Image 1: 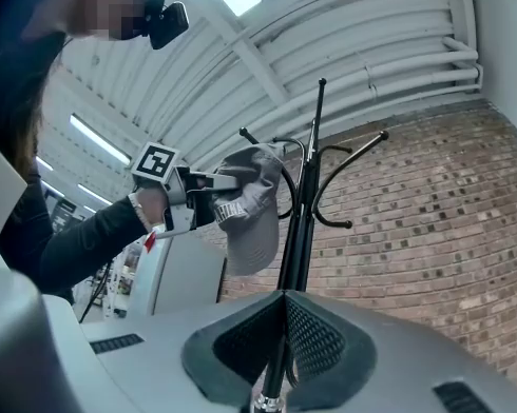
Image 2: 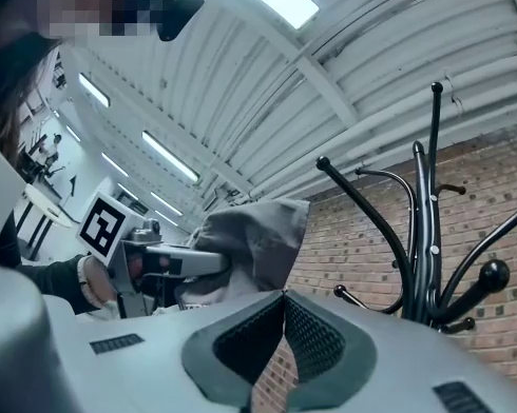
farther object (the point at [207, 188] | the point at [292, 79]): the point at [207, 188]
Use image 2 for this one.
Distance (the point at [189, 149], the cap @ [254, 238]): 255.8 centimeters
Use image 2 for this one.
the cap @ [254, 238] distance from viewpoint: 17.4 centimeters
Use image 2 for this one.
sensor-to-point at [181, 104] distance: 191.0 centimeters
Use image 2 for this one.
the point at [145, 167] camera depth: 347.6 centimeters
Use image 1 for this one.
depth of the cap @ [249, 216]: 27.5 centimeters
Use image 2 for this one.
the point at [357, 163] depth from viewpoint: 114.7 centimeters
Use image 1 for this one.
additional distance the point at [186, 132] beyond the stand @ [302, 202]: 169.5 centimeters
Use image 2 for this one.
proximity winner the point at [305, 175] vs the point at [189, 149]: the point at [305, 175]
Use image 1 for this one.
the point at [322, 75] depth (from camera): 115.3 centimeters
